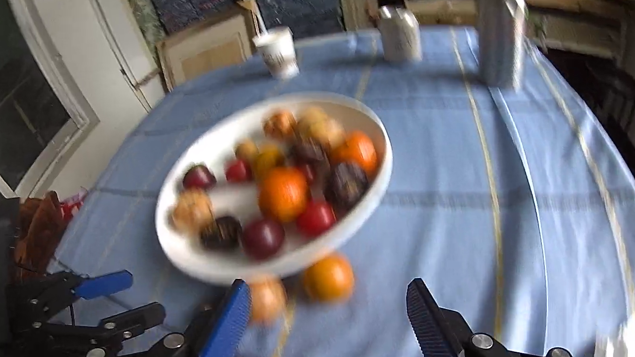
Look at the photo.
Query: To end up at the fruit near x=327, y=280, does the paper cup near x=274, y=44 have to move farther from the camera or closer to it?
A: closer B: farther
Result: A
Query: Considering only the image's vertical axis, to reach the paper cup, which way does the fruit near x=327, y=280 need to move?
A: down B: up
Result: B
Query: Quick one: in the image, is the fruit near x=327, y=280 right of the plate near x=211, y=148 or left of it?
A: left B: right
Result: B
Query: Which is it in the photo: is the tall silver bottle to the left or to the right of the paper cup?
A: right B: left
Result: A
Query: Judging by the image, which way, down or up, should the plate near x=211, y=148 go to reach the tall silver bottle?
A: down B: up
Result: B
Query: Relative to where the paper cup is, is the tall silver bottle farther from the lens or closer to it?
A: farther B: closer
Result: B
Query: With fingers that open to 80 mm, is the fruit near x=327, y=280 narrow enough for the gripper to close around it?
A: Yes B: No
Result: A
